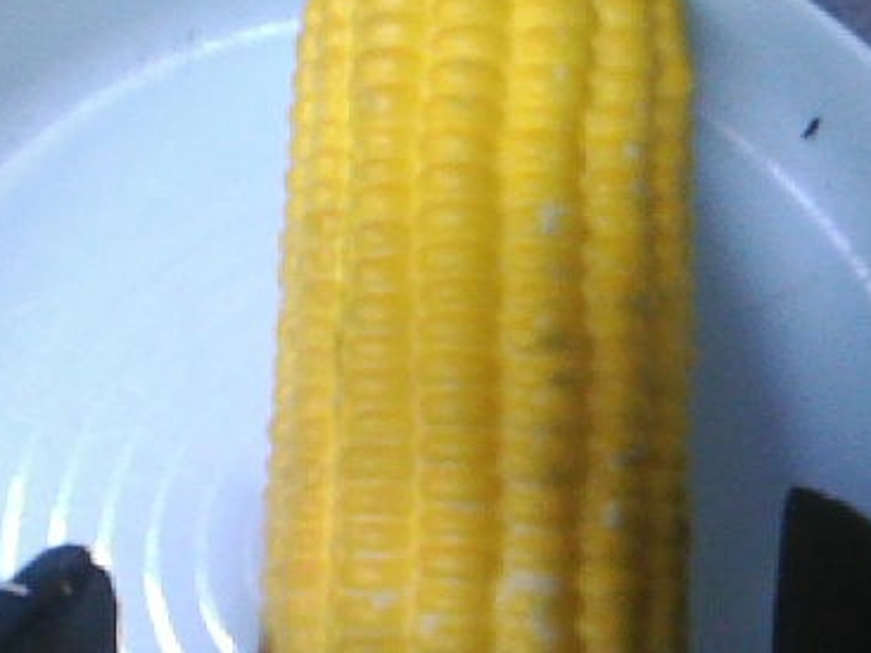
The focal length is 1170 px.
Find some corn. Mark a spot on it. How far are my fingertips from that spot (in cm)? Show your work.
Where the fingertips would meet: at (461, 623), depth: about 11.7 cm
Corn: at (473, 651), depth: about 10.9 cm
Forward = object depth - fingertip depth = 10.9 - 11.7 = -0.8 cm
Right of the fingertips: about 0.1 cm
Down from the fingertips: about 0.0 cm
Distance = sqrt(forward^2 + right^2 + down^2) = sqrt((-0.8)^2 + 0.1^2 + 0.0^2) = 0.8 cm
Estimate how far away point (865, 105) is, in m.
0.153
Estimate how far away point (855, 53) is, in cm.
15.1
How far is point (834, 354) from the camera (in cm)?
15.6
